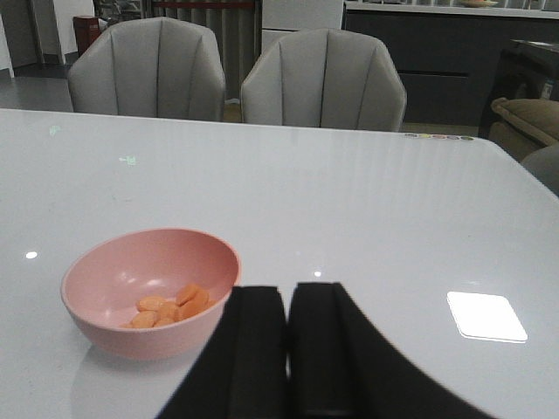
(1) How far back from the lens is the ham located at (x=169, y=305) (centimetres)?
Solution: 37.0 cm
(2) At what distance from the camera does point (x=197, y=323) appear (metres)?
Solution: 0.294 m
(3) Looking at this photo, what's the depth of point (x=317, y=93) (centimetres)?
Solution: 133.6 cm
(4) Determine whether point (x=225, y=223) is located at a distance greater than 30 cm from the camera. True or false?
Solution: True
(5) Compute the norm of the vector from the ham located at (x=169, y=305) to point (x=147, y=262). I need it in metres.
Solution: 0.048 m
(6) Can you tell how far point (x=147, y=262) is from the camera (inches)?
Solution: 15.4 in
